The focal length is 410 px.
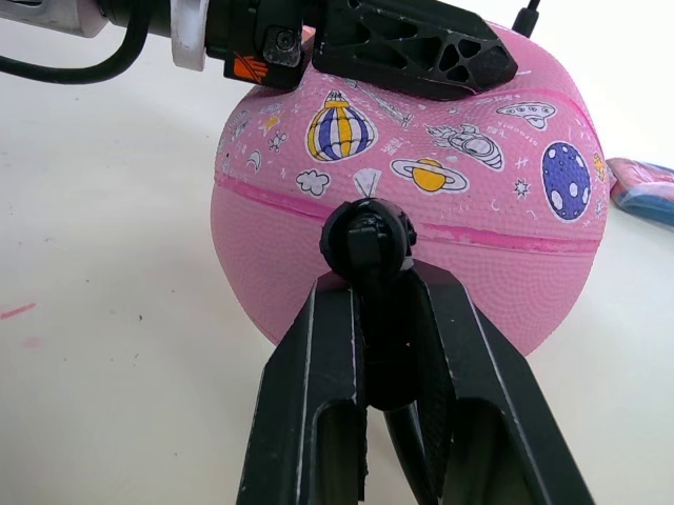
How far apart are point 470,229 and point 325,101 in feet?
0.203

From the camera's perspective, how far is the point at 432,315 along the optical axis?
0.237ft

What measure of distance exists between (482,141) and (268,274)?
0.083 metres

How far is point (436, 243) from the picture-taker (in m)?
0.121

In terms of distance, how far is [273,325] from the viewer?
146 millimetres

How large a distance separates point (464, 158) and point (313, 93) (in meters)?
0.054

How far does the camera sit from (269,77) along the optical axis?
0.153 meters

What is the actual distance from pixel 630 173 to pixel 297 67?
1.686 feet

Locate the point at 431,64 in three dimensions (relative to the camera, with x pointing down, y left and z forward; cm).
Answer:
(-6.3, -3.1, 13.9)

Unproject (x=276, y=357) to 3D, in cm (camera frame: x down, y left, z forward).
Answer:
(1.8, 1.0, 6.8)

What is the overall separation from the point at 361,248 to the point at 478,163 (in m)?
0.067

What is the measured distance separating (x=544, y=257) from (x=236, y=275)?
107mm

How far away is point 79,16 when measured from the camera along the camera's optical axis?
14.1 centimetres

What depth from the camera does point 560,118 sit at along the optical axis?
143 millimetres

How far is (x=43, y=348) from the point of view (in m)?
0.202

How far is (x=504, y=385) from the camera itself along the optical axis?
0.200ft

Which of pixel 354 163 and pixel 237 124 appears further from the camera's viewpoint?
pixel 237 124

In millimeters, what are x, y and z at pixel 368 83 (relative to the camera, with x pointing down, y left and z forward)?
(-57, -10, 141)

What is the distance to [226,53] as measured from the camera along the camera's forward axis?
14.7cm
